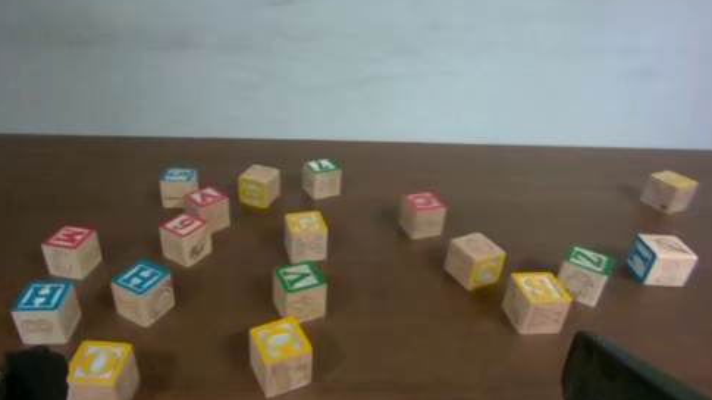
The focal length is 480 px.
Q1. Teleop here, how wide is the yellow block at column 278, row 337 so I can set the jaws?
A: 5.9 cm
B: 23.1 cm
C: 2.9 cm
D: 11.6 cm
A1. C

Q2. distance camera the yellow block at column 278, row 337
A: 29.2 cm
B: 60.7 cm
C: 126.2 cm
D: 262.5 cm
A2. A

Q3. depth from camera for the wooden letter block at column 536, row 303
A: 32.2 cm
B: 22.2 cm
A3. A

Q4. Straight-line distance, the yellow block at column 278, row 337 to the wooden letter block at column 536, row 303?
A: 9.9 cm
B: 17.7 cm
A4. B

